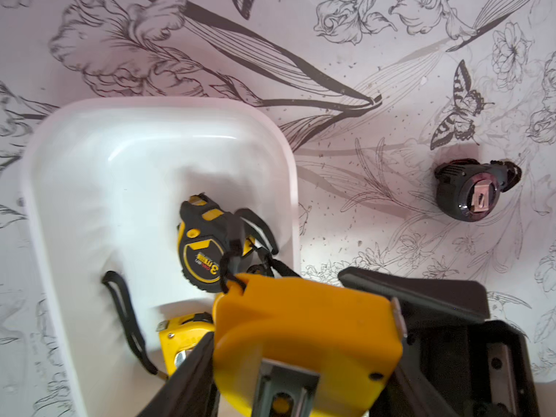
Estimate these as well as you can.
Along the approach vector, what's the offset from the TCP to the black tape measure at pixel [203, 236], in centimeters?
roughly 9.9 centimeters

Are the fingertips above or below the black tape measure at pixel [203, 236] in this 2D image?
below

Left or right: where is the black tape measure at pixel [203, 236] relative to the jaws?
left

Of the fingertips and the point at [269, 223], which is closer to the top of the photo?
the point at [269, 223]

